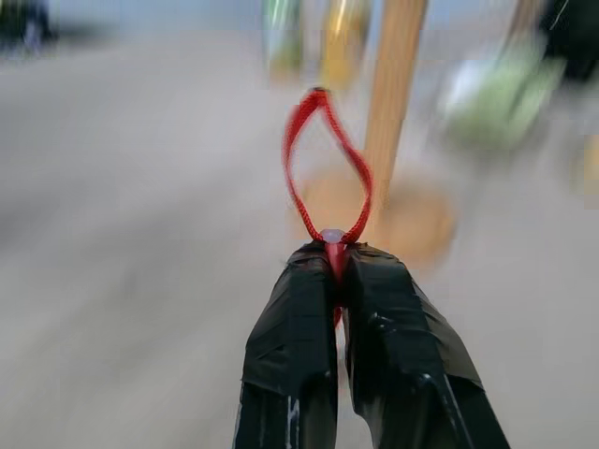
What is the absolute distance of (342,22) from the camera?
48.0 cm

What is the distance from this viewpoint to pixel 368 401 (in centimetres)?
6.6

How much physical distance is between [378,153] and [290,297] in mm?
197

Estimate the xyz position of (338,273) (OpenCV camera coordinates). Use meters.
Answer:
(0.010, 0.012, 0.088)

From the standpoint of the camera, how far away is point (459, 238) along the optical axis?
0.278 meters

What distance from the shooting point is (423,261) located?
256 millimetres

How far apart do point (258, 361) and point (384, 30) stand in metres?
0.199

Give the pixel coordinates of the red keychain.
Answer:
(322, 168)

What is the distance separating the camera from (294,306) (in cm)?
6.6

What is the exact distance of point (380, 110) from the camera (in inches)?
8.95

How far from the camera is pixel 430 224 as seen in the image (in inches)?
10.84

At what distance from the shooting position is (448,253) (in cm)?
26.4

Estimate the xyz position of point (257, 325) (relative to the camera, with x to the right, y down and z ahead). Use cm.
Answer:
(-0.7, 1.9, 6.8)
